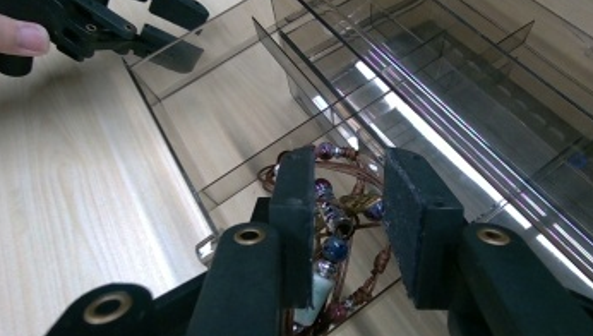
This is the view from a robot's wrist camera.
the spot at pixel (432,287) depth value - 7.9 cm
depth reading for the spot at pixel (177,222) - 24.2 cm
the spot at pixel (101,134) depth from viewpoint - 28.3 cm
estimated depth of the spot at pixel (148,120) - 28.3 cm
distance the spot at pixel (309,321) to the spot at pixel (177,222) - 14.0 cm
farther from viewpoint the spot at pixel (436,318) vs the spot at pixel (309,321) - the spot at pixel (436,318)
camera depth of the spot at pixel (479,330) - 6.9 cm
